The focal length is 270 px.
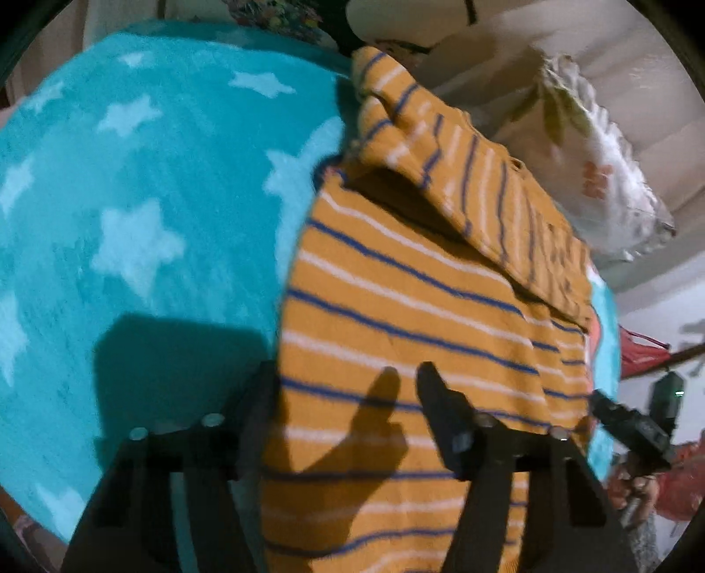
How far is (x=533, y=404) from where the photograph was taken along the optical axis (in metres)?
0.162

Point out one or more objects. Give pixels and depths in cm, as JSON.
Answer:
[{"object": "small mustard-yellow garment", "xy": [397, 309], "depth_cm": 14.9}, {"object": "teal blanket", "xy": [132, 199], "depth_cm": 10.6}]

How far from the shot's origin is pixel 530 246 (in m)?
0.205

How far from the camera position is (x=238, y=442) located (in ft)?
0.211

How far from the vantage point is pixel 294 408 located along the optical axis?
0.353 feet

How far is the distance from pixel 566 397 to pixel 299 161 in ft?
1.097

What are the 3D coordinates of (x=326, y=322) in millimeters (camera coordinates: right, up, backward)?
(-10, -13, -127)

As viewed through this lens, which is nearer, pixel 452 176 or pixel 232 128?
pixel 232 128

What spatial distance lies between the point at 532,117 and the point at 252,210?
0.370 meters

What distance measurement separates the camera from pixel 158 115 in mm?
121

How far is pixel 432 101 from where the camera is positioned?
22.2 cm

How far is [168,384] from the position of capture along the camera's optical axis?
0.095 metres

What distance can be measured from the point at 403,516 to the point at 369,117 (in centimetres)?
23.9

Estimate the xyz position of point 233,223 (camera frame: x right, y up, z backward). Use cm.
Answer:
(-6.0, 3.8, -12.8)

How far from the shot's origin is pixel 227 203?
0.425 ft

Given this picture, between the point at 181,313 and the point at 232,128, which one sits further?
the point at 232,128

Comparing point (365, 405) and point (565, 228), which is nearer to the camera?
point (365, 405)

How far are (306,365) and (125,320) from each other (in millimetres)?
88
